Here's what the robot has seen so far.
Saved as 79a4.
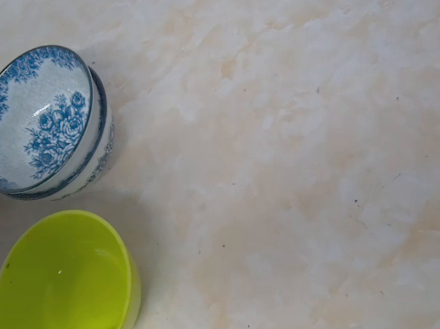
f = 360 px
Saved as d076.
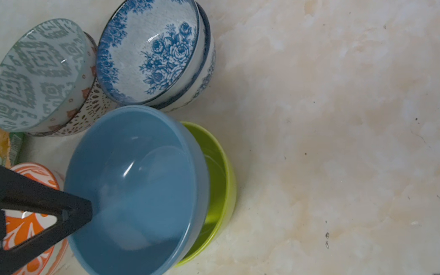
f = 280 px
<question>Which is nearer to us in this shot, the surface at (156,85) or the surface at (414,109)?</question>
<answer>Looks like the surface at (414,109).</answer>
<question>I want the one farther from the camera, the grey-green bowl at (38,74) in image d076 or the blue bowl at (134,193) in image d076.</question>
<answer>The grey-green bowl lies farther out.</answer>
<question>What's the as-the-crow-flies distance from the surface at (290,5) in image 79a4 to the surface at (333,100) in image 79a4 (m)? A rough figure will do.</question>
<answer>That's roughly 0.10 m.</answer>
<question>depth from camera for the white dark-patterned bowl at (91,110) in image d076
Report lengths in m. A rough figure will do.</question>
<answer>The camera is 0.33 m from the white dark-patterned bowl at (91,110) in image d076.</answer>
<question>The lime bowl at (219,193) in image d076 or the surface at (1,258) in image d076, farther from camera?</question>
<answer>the lime bowl at (219,193) in image d076</answer>
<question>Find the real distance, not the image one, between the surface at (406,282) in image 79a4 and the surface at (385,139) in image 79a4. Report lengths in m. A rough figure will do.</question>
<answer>My estimate is 0.10 m.</answer>
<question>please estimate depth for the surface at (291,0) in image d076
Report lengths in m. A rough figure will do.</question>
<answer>Its depth is about 0.29 m.</answer>
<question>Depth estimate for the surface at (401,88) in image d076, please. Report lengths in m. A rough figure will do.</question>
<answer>The camera is 0.22 m from the surface at (401,88) in image d076.</answer>
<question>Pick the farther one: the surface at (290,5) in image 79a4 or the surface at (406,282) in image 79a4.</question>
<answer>The surface at (290,5) in image 79a4 is the farther one.</answer>
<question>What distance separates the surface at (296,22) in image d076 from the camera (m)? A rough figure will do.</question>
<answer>Approximately 0.28 m.</answer>
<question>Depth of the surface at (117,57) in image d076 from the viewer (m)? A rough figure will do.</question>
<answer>Roughly 0.33 m.</answer>
